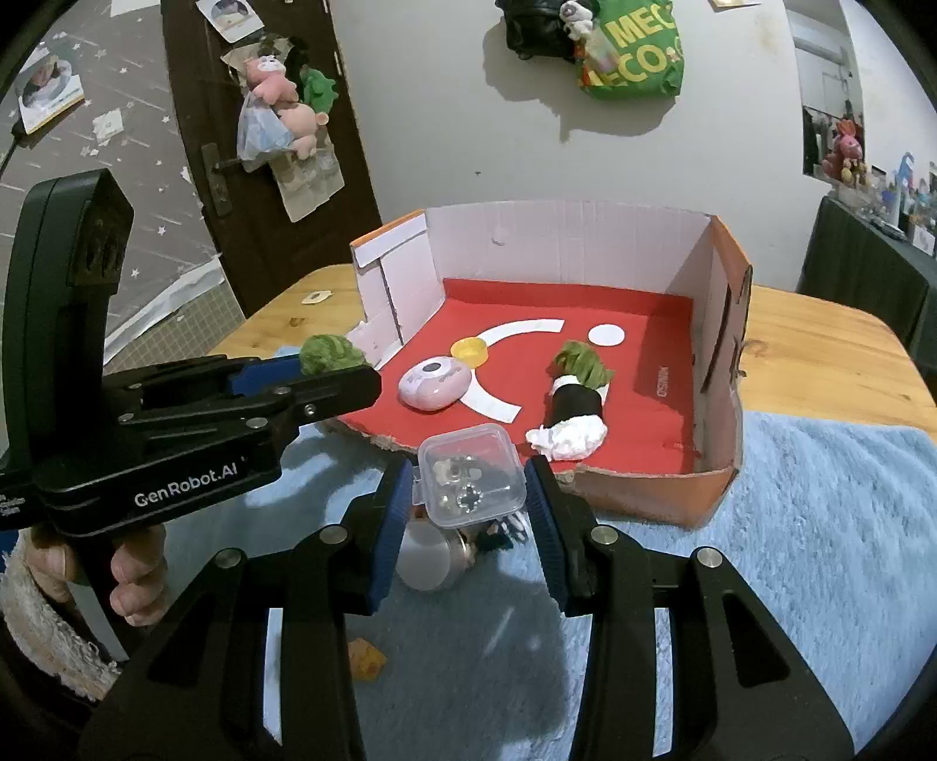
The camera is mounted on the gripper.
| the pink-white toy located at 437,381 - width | 2.1 inches |
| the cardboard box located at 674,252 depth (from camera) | 10.0 inches |
